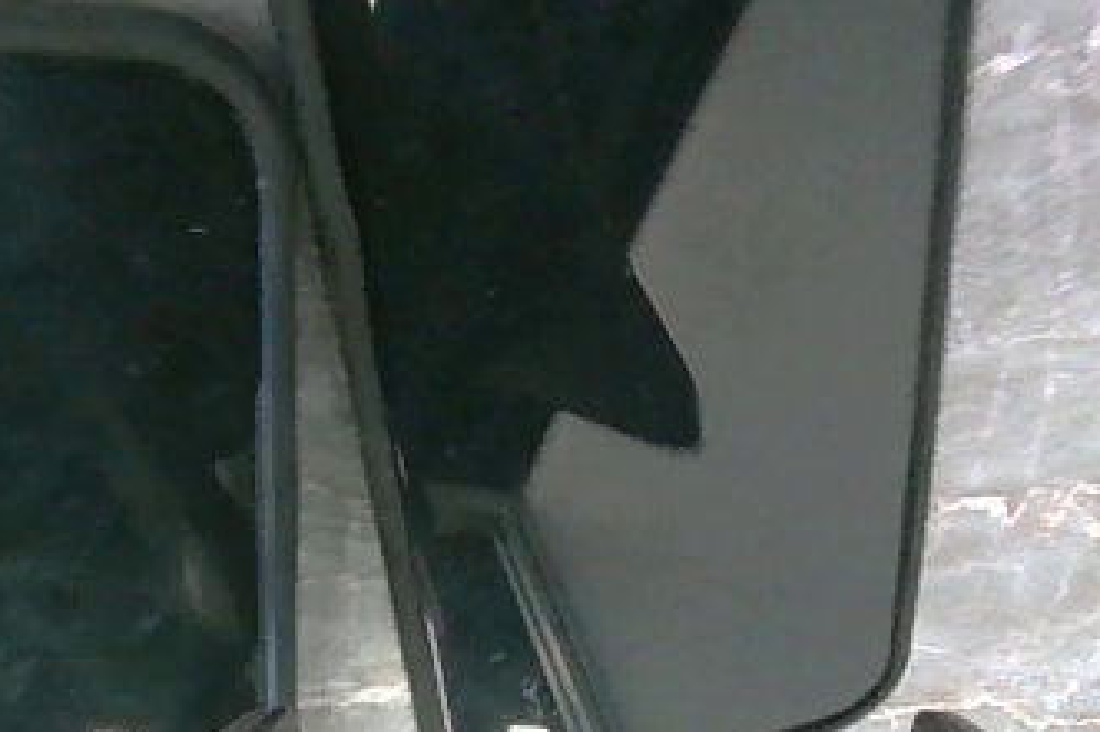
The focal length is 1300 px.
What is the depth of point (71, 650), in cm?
15.0
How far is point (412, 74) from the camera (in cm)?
13.0
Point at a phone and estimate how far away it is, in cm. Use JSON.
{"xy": [621, 24], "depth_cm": 13.4}
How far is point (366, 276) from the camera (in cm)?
14.0
